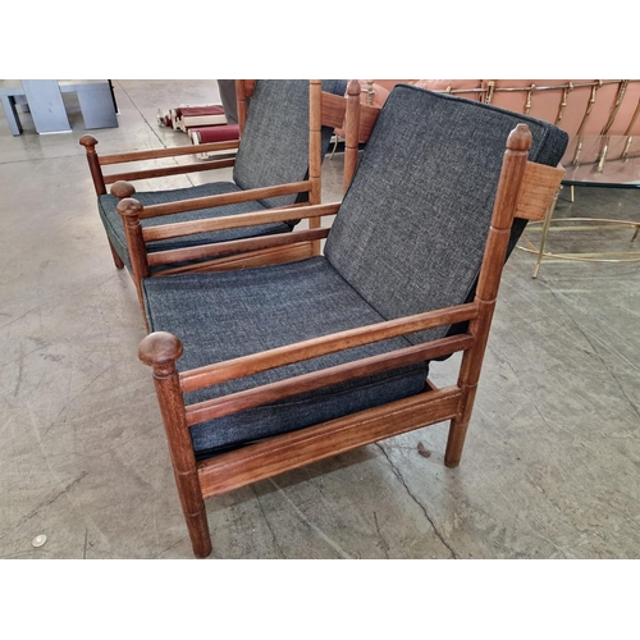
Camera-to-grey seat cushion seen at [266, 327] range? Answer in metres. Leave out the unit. 1.70
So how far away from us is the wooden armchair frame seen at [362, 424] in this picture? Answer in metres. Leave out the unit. 1.53
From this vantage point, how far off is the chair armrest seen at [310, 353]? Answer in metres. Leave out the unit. 1.37
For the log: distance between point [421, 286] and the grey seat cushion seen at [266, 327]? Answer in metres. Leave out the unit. 0.37
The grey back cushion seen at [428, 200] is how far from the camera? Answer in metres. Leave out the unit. 1.66
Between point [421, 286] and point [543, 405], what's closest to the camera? point [421, 286]
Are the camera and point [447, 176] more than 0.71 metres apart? Yes
